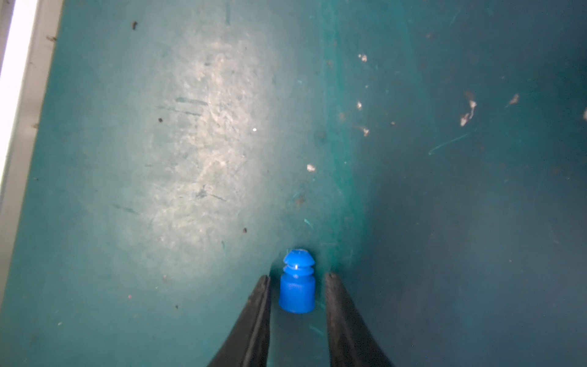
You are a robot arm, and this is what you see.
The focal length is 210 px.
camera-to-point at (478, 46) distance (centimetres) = 10.2
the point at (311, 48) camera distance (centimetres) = 10.0
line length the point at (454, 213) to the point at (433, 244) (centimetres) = 1.8
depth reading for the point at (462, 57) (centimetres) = 10.1
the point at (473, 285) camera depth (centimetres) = 10.3
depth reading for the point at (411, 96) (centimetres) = 10.1
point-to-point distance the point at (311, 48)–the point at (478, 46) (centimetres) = 8.3
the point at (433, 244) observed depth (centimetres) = 10.2
